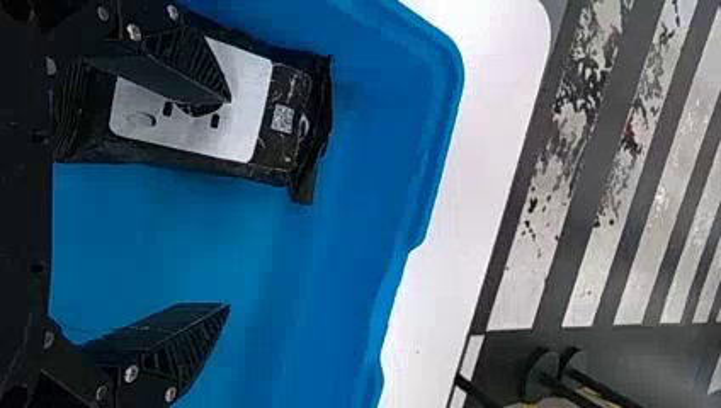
distance camera the spot at pixel (689, 119) 8.3ft
Give me the range from the camera to the spot at pixel (461, 172). 1.1ft
which one closer to camera, the spot at pixel (62, 128) or the spot at pixel (602, 50)? the spot at pixel (62, 128)
The spot at pixel (524, 381) — depth? 6.6ft
So how far away from us is the spot at pixel (672, 199) in this picture? 8.8ft
Estimate, in the real 3D scene, the distance from the spot at pixel (524, 381) to the spot at pixel (62, 128). 7.7ft
Estimate the distance between the camera and the spot at pixel (599, 56). 5.8ft
